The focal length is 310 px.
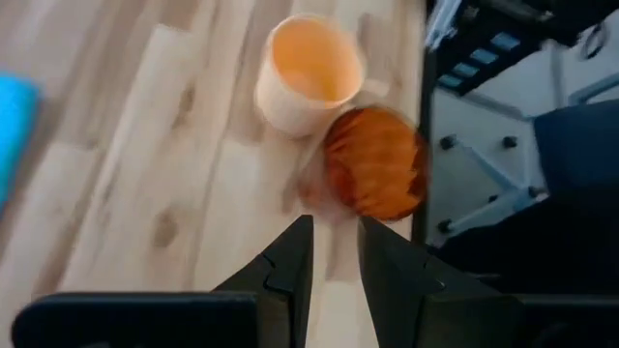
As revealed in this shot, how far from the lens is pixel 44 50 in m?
0.282

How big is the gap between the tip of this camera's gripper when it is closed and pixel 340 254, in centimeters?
22.8

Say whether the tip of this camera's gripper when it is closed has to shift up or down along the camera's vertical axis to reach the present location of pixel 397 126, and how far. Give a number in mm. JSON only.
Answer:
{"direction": "up", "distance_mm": 61}

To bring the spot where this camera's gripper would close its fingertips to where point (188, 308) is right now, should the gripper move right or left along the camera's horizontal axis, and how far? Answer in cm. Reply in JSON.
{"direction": "left", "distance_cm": 2.4}

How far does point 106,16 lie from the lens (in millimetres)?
306

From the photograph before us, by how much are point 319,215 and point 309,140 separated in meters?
0.082

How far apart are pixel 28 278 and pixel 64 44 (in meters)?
0.208

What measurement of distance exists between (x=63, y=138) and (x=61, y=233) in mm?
82

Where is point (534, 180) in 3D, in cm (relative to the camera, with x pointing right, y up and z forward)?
(113.9, -1.8, 158.6)

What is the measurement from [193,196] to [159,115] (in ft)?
0.283

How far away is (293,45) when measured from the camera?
285 mm

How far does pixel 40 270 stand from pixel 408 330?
0.983ft

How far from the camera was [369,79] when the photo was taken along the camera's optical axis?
1.273ft

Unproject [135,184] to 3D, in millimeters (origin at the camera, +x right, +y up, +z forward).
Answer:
(-159, -7, 281)

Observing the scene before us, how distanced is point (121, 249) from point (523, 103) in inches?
83.59

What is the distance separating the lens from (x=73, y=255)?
255mm

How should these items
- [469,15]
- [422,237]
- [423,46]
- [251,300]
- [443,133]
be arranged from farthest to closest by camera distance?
[443,133]
[469,15]
[423,46]
[422,237]
[251,300]

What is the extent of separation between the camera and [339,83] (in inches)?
11.56

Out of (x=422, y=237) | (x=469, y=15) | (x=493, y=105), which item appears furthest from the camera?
(x=493, y=105)

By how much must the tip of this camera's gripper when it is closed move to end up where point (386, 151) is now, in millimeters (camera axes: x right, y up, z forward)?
(50, 40, 143)

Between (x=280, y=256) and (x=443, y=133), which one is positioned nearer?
(x=280, y=256)

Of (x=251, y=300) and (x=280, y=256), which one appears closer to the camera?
(x=251, y=300)

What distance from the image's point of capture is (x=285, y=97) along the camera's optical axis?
266 millimetres

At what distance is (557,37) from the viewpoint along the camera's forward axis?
506mm

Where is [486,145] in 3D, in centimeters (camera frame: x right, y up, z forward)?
(90.5, 16.2, 161.7)

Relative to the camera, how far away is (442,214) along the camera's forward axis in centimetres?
139.9

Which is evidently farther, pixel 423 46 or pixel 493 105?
pixel 493 105
